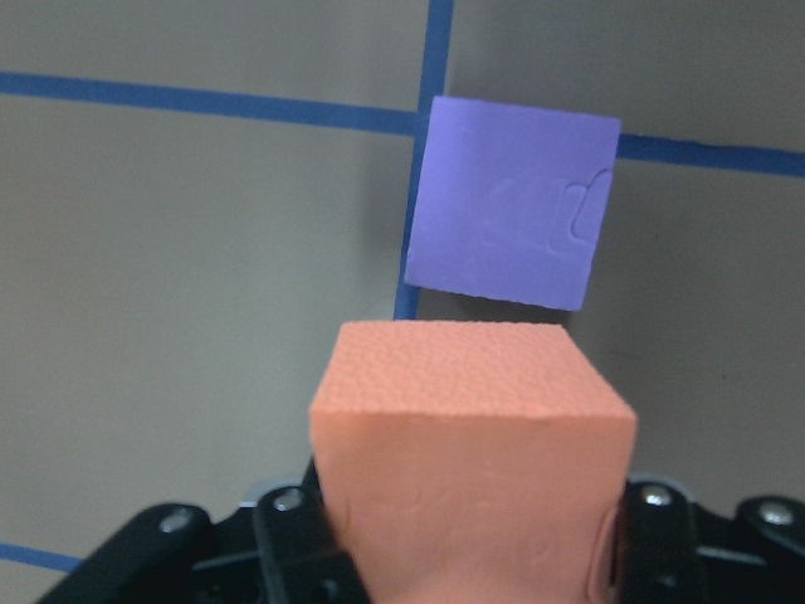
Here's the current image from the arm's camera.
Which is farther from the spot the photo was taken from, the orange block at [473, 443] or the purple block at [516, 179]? the purple block
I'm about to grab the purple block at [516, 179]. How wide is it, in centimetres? 5.4 cm
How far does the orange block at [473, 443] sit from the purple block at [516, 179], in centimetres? 9.4 cm
